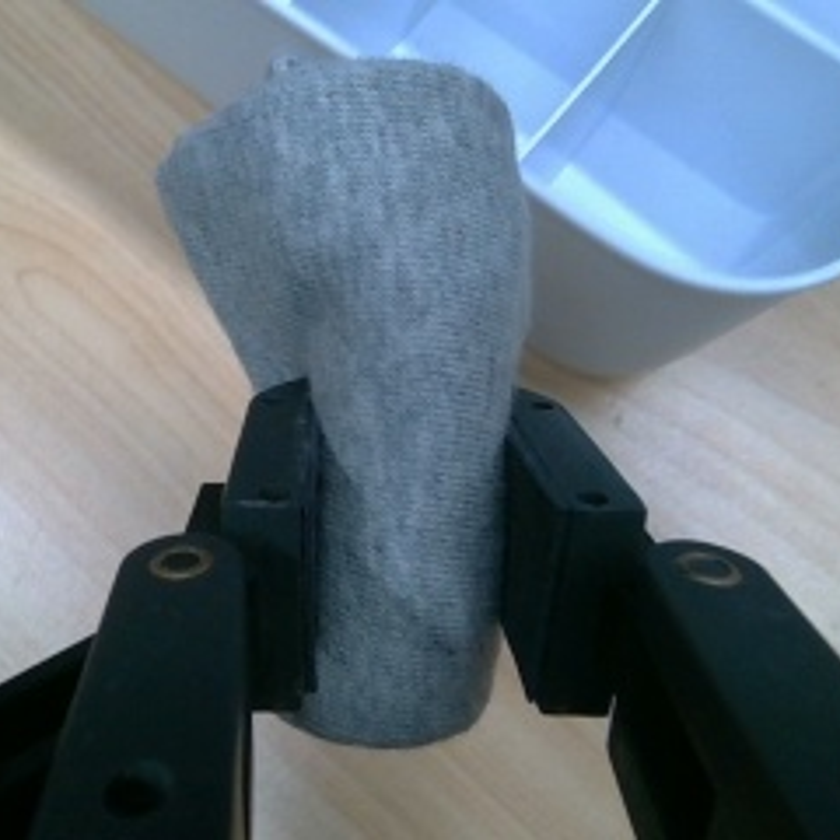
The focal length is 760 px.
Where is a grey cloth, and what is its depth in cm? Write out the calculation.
Position in the image: (341, 190)
Endpoints: (312, 65), (477, 717)
Span in pixels = √((477 − 312)² + (717 − 65)²) = 673 px
Actual span ≈ 7.7 cm
Distance from the camera = focal length × actual span / span in pixels = 760 × 7.7 / 673 = 8.7 cm
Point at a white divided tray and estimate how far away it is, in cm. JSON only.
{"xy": [750, 131], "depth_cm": 18.8}
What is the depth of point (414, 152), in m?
0.082
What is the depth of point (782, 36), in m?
0.163
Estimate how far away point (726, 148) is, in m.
0.196
